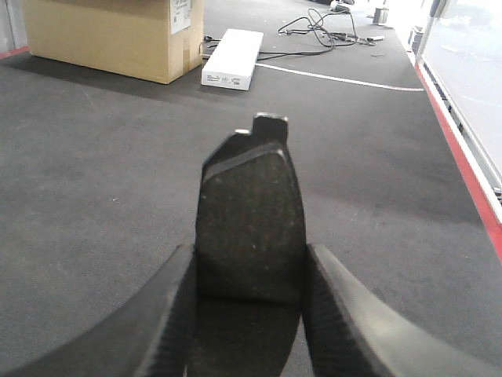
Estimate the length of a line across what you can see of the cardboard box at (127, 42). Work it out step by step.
Actual size: about 50.4 cm
Opposite edges: (27, 42), (202, 42)
Size in pixels = 202 - 27 = 175 px
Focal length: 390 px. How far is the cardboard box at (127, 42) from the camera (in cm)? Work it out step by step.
Depth = focal length * actual size / size in pixels = 390 * 50.4 / 175 = 112.3 cm
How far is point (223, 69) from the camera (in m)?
1.102
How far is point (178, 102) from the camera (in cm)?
98.4
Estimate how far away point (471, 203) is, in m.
0.709
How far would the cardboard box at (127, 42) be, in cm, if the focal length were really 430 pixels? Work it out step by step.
Depth = focal length * actual size / size in pixels = 430 * 50.4 / 175 = 123.8 cm
